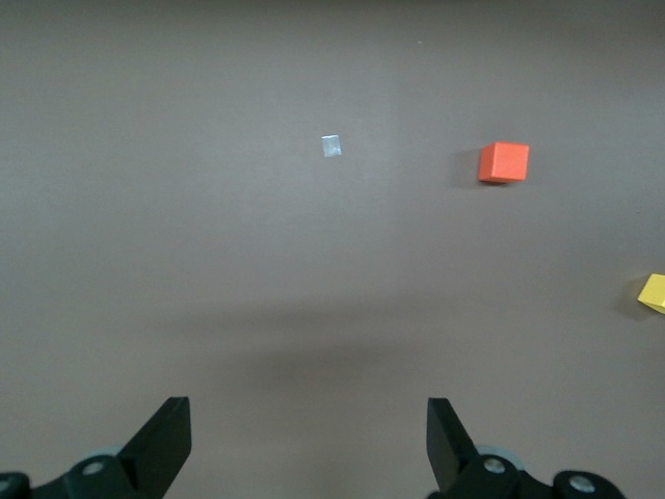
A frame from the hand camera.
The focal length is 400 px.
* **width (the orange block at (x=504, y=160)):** 6.4 cm
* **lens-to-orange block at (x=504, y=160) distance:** 55.7 cm
